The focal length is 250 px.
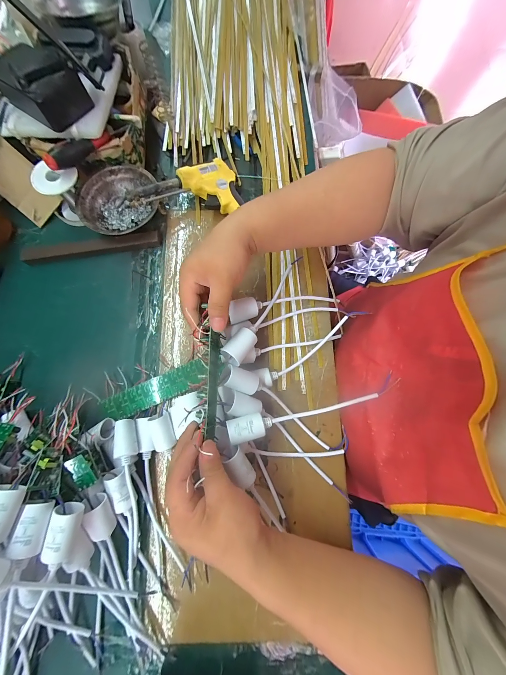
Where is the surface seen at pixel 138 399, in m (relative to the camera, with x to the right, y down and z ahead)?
(-0.160, 0.087, 0.347)

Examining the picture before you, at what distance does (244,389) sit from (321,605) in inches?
8.44

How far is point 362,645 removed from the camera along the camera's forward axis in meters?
0.221

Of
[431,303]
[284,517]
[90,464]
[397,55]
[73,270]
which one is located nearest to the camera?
[431,303]

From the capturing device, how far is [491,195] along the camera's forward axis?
0.699 feet

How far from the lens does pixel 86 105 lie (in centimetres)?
35.5

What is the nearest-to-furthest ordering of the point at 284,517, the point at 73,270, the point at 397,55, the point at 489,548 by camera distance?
1. the point at 489,548
2. the point at 284,517
3. the point at 73,270
4. the point at 397,55

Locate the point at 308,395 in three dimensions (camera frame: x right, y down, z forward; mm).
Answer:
(80, 84, 359)

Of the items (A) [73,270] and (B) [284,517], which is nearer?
(B) [284,517]

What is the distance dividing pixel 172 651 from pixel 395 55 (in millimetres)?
2504

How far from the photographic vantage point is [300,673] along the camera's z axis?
293 millimetres

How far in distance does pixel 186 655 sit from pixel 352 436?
1.081 feet

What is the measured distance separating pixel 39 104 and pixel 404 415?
584 mm

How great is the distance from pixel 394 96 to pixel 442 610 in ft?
4.116

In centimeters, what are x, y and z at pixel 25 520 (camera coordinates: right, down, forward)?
(-21.6, 17.4, 23.6)

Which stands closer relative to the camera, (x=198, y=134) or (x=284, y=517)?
(x=284, y=517)

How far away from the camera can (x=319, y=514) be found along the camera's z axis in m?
0.331

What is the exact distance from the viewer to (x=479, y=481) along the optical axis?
179mm

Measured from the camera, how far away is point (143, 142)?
1.376 ft

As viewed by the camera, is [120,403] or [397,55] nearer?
[120,403]

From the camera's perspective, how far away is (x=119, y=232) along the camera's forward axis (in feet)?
1.237

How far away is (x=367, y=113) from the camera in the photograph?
87.3 centimetres

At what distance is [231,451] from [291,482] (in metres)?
0.108
